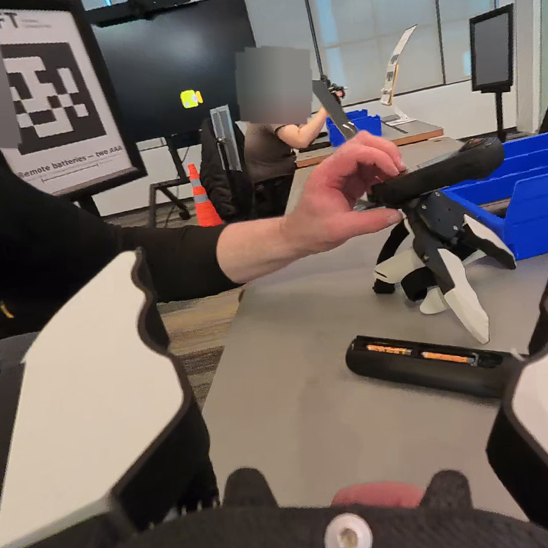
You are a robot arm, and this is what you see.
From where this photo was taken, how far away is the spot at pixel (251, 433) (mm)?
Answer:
Close to 319 mm.
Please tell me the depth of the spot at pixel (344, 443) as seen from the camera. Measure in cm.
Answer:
Maybe 27.8 cm.
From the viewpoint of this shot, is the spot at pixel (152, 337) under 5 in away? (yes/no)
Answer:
yes
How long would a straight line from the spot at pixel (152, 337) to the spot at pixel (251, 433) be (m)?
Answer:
About 0.246 m apart.
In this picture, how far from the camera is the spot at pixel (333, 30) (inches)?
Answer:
Looks like 182.4 in.
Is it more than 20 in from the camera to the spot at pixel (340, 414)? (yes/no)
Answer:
no
